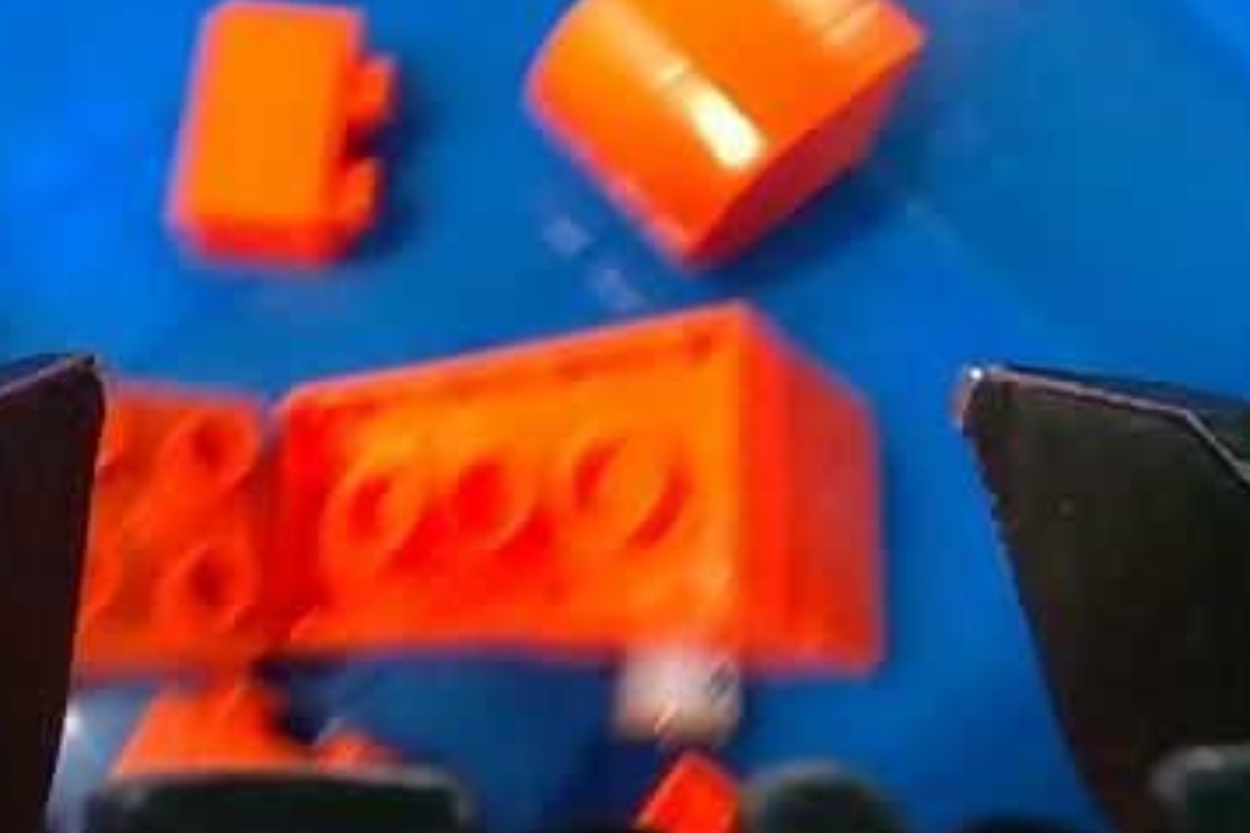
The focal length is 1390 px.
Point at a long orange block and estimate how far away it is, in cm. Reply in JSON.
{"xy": [642, 484], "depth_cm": 13.4}
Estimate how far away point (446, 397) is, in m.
0.146
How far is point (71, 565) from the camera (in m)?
0.095
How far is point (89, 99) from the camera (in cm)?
18.8
